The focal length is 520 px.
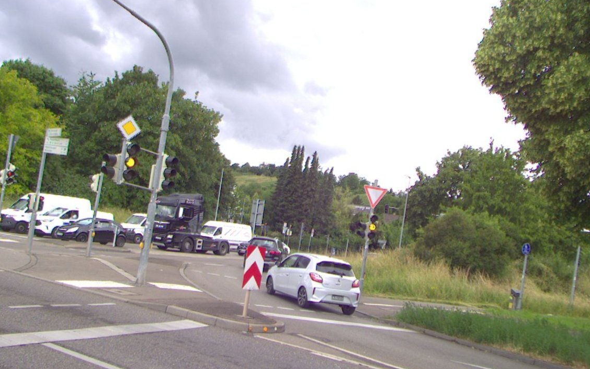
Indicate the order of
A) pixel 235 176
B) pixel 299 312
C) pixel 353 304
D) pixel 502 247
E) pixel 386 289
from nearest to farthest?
pixel 299 312
pixel 353 304
pixel 386 289
pixel 502 247
pixel 235 176

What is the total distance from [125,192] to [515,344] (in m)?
49.7

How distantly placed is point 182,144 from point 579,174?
53726mm

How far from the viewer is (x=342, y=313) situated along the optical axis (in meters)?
14.6

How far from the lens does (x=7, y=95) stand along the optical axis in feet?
162

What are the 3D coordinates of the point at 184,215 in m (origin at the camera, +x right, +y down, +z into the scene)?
(-7.15, 1.94, 33.24)

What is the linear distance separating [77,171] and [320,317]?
49.2 metres

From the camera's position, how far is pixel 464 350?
10.6 m

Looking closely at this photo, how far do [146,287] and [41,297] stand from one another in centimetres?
338

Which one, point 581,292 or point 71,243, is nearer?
point 71,243

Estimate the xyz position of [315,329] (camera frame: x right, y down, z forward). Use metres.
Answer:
(0.39, 2.72, 9.86)

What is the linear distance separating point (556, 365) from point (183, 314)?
24.1 feet

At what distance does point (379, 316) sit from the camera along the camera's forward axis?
49.9ft

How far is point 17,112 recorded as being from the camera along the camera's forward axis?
46701 millimetres

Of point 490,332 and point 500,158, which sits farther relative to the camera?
point 500,158

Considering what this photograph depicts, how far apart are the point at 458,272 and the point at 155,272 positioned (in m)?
14.3

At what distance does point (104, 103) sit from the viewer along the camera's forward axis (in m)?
58.7

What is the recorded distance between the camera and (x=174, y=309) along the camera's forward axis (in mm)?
8862

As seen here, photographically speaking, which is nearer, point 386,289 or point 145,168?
point 386,289

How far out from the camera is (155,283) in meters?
12.8

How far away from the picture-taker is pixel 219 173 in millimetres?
70969

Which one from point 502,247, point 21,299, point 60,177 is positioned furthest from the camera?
point 60,177

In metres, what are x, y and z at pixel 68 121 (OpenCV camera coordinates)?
(-26.54, -6.99, 60.92)
